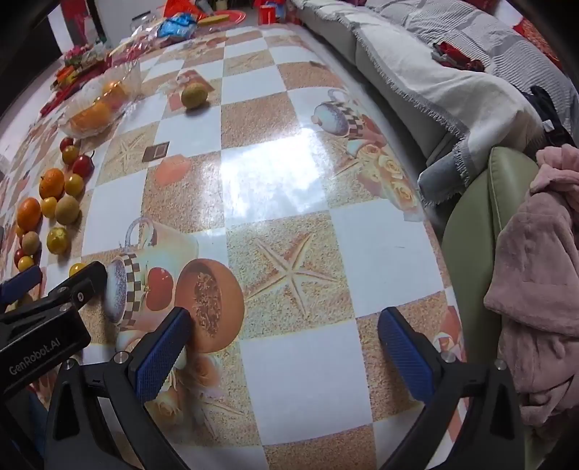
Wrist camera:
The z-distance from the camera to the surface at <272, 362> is 0.10 meters.
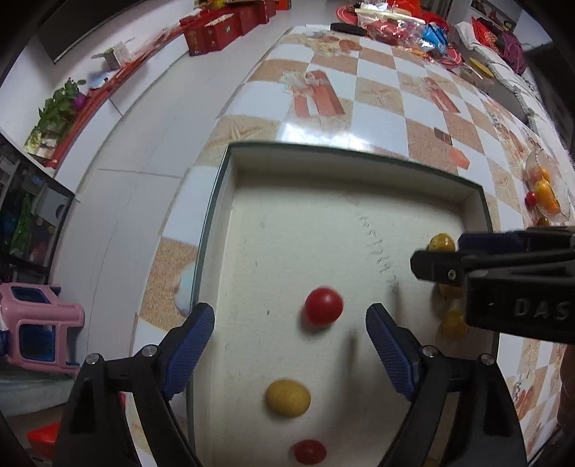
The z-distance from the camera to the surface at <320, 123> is 0.19 meters.
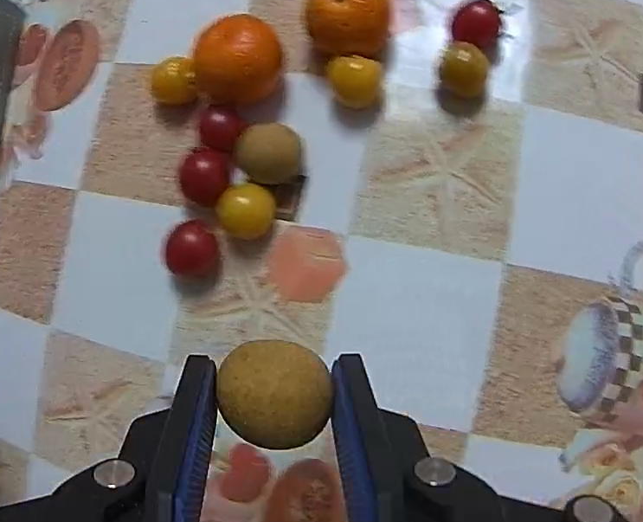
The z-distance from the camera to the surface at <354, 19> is 0.19 meters.
